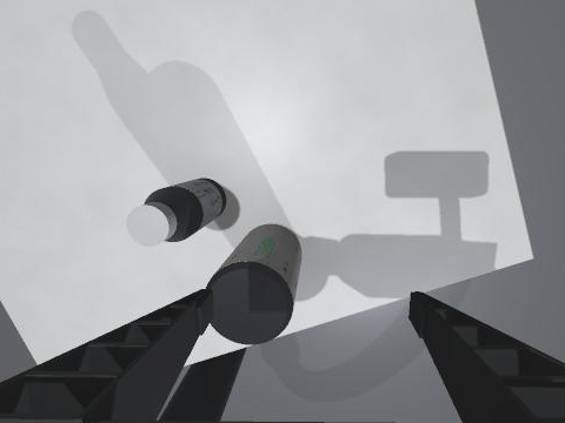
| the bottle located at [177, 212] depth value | 0.256 meters |
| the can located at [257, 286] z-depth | 0.235 meters |
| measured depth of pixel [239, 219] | 0.355 meters |
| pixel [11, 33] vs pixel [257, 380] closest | pixel [11, 33] |
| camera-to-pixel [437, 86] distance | 0.304 meters |
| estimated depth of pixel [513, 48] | 0.946 meters |
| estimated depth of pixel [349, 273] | 0.352 meters |
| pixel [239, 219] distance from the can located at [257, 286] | 0.131 meters |
